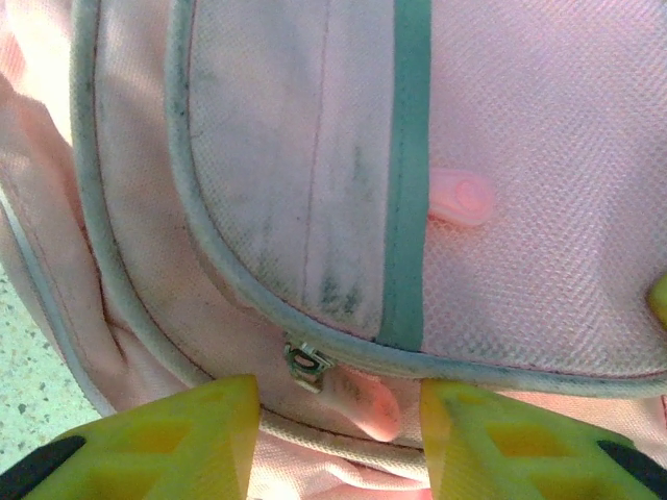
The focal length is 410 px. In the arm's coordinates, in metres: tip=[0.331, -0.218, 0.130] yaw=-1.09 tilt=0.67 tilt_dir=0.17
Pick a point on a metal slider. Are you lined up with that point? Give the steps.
Metal slider: pixel (304, 360)
Where the gripper would land if it went straight down: (335, 395)
Offset right in the picture ≈ -0.008 m
Offset up in the picture ≈ 0.009 m
Picture right, in the arm's axes = (cos(yaw), sin(yaw)) = (cos(-1.09), sin(-1.09)) = (0.462, -0.887)
Picture up, in the arm's axes = (-sin(yaw), cos(yaw)) = (0.887, 0.462)
Move = offset right × picture right + offset up × picture up = -0.008 × (0.462, -0.887) + 0.009 × (0.887, 0.462) = (0.004, 0.011) m
Goal = tip + move = (0.331, -0.218) + (0.004, 0.011) = (0.335, -0.207) m
Distance to move = √(0.004² + 0.011²) = 0.012 m
Lined up (within 0.02 m)? 0.012 < 0.02, so yes
